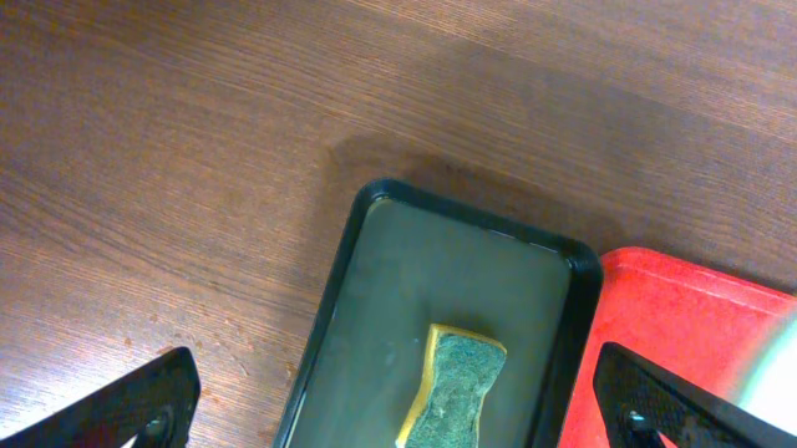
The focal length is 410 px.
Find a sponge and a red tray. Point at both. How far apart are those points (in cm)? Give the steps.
Sponge: at (466, 356), depth ≈ 29.3 cm
Red tray: at (695, 317), depth ≈ 33.0 cm
Difference across the image ≈ 19.6 cm
Depth difference = 33.0 − 29.3 = 3.7 cm
Total distance = √(difference across the image² + depth difference²) = √(19.6² + 3.7²) = 19.9 cm
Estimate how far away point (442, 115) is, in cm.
34.6
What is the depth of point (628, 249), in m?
0.321
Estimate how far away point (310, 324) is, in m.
0.319
